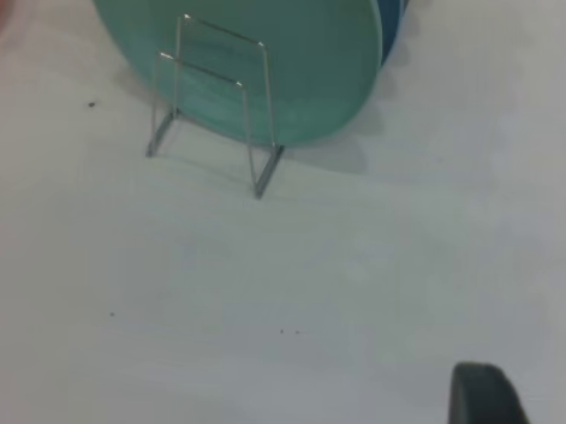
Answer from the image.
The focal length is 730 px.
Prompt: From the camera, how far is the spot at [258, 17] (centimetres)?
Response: ~46cm.

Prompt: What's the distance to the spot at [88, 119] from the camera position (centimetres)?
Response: ~54cm.

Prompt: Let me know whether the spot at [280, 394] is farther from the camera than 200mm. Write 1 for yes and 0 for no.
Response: 1

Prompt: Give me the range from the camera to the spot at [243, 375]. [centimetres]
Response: ~44cm.

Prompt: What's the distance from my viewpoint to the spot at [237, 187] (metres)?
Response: ~0.51m.

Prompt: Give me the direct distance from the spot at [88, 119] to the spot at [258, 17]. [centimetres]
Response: ~16cm.

